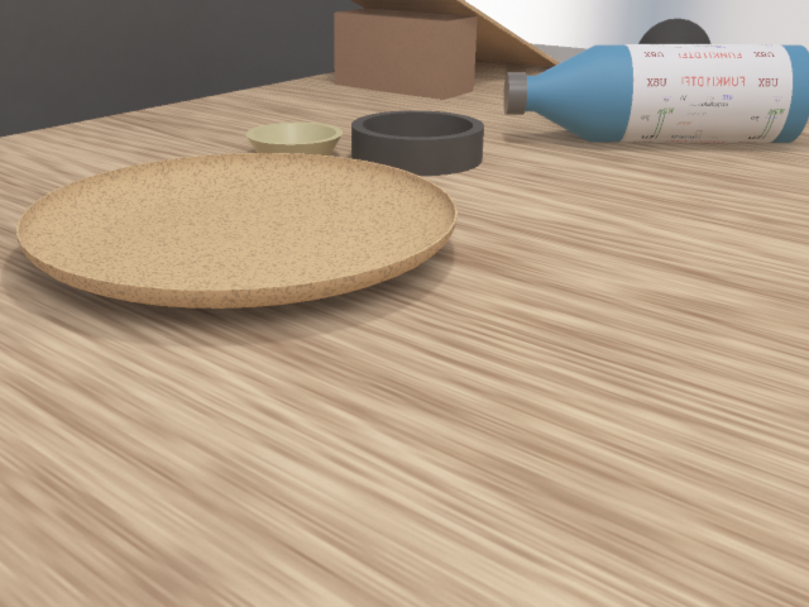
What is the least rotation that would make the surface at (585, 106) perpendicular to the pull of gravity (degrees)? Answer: 84°.
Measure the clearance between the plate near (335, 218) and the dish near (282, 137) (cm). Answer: 4 cm.
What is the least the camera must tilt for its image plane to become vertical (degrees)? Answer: 24°.
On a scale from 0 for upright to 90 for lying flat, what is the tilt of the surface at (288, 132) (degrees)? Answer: 30°.
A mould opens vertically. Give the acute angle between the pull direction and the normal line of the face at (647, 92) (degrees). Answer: 78°.
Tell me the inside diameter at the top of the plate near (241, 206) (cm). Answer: 22 cm.
